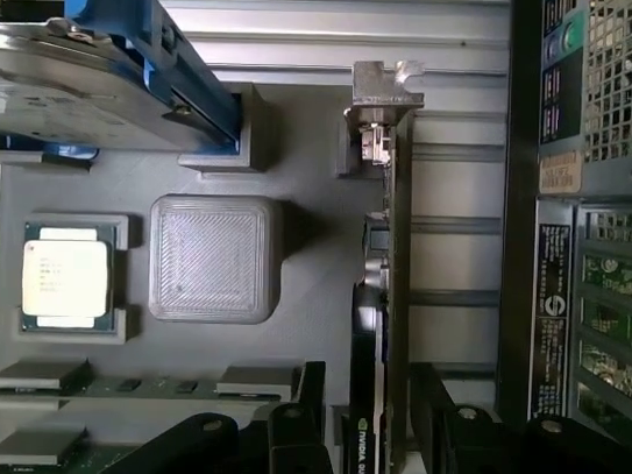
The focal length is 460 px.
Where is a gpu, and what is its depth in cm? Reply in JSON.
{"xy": [388, 254], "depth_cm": 16.9}
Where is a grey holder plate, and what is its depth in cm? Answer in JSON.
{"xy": [310, 171], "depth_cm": 24.1}
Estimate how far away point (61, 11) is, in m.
0.091
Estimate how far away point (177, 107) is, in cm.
14.8
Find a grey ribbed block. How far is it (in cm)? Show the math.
Position in the image: (214, 259)
Opposite edges: (150, 258), (280, 261)
Span in the image = √((280 − 150)² + (261 − 258)²) = 130 px
Real span ≈ 2.9 cm
Depth = focal length × real span / span in the image = 460 × 2.9 / 130 = 10.3 cm
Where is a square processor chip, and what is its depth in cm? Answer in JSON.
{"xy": [65, 275], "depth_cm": 22.5}
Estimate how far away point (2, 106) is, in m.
0.149
